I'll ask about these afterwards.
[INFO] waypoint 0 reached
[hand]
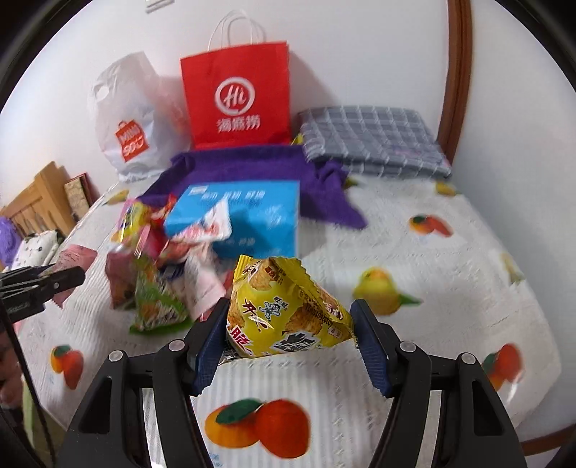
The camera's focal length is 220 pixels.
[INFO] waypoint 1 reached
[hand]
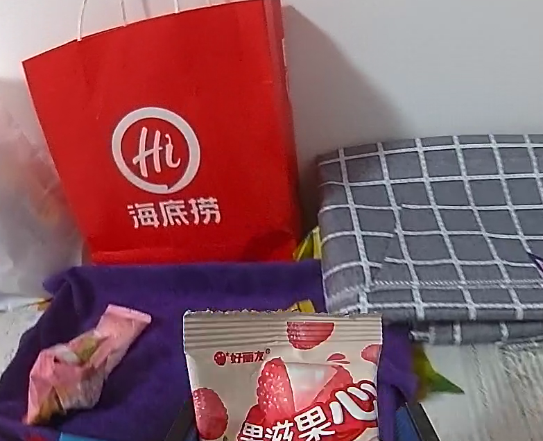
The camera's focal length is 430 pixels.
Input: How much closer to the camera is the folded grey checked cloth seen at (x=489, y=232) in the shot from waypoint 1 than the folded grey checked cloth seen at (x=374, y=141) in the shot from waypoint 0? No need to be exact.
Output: 2 in
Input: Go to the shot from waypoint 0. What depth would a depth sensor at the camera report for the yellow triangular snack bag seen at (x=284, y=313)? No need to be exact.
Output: approximately 3 in
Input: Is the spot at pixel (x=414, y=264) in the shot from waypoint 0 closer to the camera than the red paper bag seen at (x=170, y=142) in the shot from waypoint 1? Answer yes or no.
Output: yes
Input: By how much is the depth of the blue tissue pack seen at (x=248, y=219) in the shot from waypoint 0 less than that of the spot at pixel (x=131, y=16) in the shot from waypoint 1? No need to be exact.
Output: 7 in
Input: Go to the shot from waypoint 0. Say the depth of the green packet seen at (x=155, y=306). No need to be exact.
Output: approximately 6 in
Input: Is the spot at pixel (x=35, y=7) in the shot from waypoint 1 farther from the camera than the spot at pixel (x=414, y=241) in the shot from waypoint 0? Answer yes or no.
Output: yes
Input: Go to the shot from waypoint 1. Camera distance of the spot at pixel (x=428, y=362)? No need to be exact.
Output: approximately 12 in
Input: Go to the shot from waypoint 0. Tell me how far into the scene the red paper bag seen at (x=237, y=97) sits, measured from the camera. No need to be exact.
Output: approximately 15 in
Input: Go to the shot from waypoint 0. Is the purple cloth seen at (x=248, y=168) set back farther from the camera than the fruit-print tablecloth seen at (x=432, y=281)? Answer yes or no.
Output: yes
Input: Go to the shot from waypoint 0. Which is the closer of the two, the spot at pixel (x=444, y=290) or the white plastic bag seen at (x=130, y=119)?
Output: the spot at pixel (x=444, y=290)
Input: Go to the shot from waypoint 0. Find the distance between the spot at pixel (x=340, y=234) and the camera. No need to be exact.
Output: approximately 11 in
